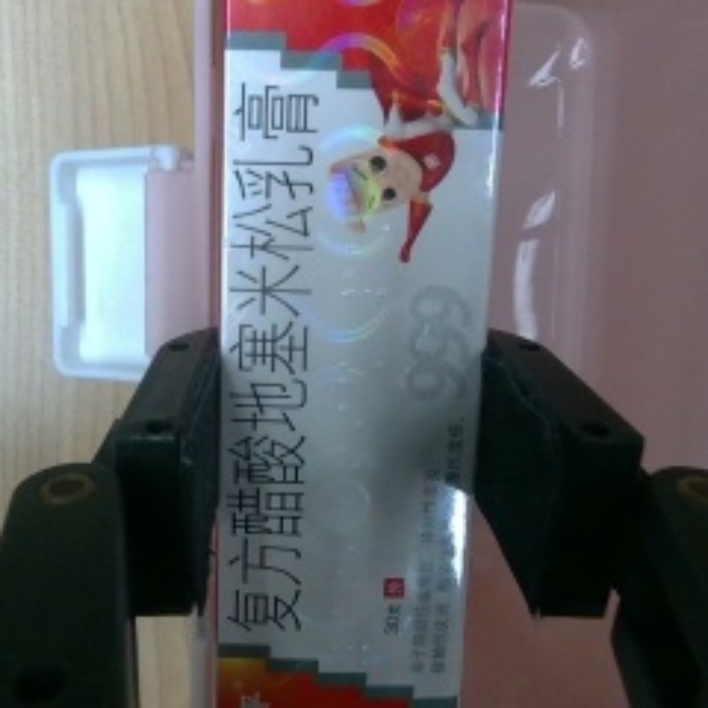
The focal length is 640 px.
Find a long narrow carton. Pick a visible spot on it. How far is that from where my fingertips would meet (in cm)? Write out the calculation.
Where the fingertips would meet: pixel (332, 390), depth ≈ 11.2 cm
Long narrow carton: pixel (364, 81), depth ≈ 8.6 cm
Ahead = object depth - fingertip depth = 8.6 - 11.2 = -2.6 cm
Right of the fingertips ≈ 0.2 cm
Down from the fingertips ≈ -4.3 cm
Distance = sqrt(ahead^2 + right^2 + down^2) = sqrt((-2.6)^2 + 0.2^2 + (-4.3)^2) = 5.0 cm
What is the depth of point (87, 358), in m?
0.132
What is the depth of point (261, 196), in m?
0.089
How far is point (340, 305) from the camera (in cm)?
9.1
